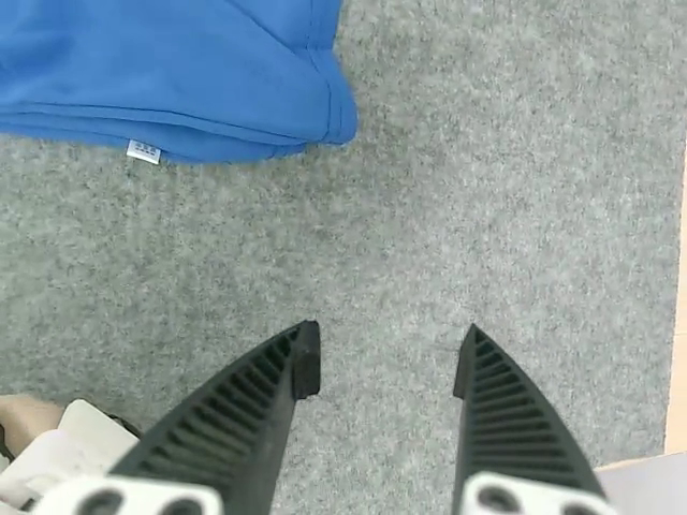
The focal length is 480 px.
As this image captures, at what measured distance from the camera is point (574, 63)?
0.347m

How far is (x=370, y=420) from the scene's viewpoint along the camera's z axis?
0.947 ft

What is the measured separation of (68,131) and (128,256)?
2.52 inches

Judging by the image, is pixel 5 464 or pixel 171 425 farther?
pixel 5 464

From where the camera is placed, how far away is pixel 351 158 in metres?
0.287

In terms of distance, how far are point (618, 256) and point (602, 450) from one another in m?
0.149

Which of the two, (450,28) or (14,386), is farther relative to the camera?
(450,28)

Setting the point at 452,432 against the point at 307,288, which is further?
the point at 452,432

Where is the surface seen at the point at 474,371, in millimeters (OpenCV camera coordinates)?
(28, 26, 110)

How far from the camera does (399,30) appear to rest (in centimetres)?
29.2

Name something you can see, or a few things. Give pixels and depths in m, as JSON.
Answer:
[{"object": "small white label", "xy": [141, 152], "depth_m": 0.242}]

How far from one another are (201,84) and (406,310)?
0.174 meters

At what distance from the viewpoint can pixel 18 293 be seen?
22.1 centimetres

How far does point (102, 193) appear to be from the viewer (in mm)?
236

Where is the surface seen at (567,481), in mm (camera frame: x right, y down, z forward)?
(35, 36, 79)

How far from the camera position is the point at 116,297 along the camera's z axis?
234mm

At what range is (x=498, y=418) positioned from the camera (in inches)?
3.70

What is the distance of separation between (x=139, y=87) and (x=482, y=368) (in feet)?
0.683
